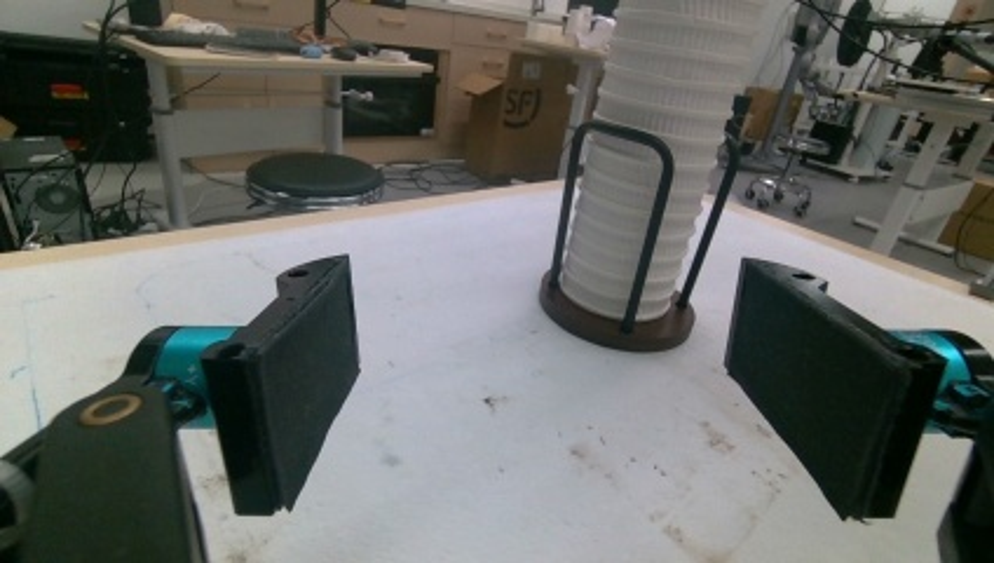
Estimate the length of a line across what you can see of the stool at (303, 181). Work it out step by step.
True span ≈ 29.8 cm
Endpoints: (247, 181), (383, 181)
Span in pixels = 383 - 247 = 136 px
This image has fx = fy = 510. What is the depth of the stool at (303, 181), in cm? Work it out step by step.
Distance from the camera = focal length * true span / span in pixels = 510 * 29.8 / 136 = 111.8 cm
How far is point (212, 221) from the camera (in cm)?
181.2
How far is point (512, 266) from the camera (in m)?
0.41
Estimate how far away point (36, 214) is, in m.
1.27
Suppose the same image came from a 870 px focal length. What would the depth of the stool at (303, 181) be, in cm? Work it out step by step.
Distance from the camera = focal length * true span / span in pixels = 870 * 29.8 / 136 = 190.6 cm
